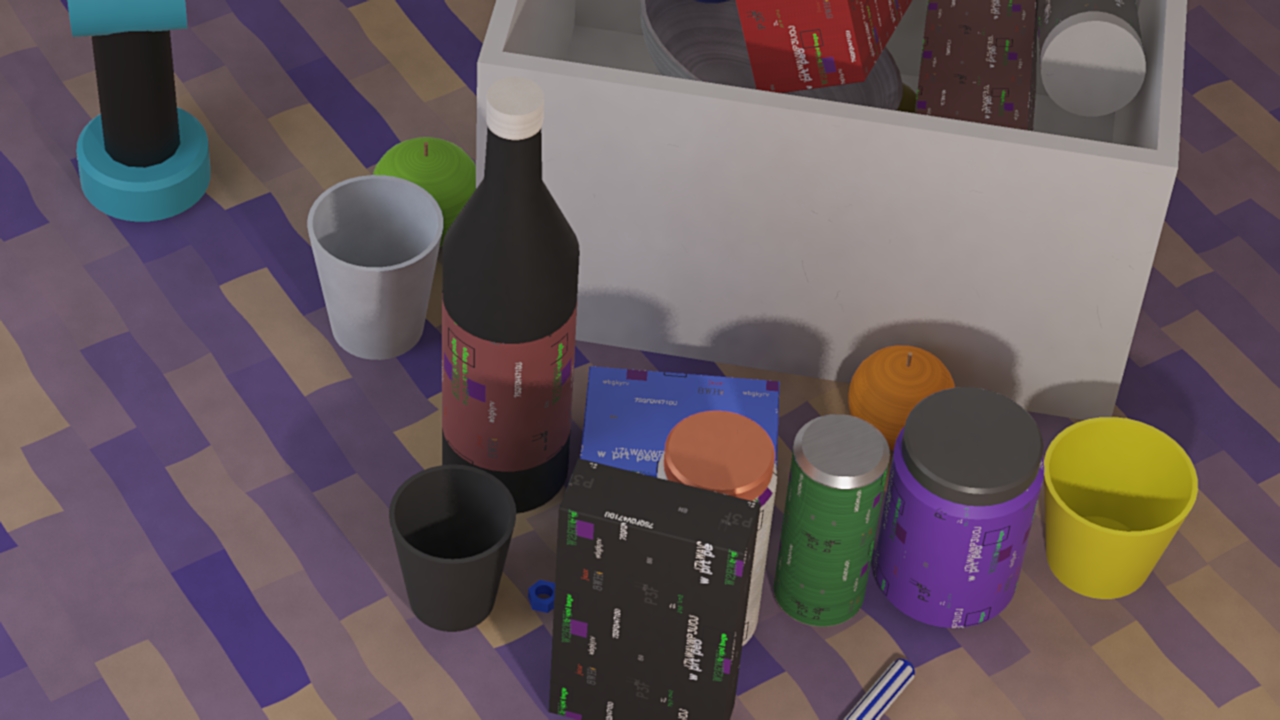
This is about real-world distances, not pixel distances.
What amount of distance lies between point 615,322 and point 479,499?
0.195 metres

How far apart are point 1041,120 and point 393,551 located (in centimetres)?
56.9

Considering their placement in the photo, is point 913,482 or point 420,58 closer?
point 913,482

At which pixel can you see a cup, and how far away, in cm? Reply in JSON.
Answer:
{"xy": [1113, 495], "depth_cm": 170.2}

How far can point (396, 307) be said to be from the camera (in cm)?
173.2

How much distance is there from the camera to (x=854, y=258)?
170.0 centimetres

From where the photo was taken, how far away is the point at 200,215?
1.849 m

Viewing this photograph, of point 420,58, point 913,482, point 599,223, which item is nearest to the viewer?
point 913,482

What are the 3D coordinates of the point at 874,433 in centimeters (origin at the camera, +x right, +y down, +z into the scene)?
(12.9, 4.0, 157.6)

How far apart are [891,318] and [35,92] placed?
0.606 metres

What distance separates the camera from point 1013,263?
168.2 cm

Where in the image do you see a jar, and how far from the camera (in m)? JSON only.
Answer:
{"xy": [959, 507], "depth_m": 1.576}

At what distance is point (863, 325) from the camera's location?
1741 millimetres

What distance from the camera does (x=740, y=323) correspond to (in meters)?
1.757

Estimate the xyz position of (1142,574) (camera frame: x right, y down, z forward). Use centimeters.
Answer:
(29.2, 12.5, 166.3)

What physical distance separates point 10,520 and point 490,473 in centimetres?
28.2

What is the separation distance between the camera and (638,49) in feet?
6.474

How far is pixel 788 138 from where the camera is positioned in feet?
5.375

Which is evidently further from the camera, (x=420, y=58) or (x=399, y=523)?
(x=420, y=58)
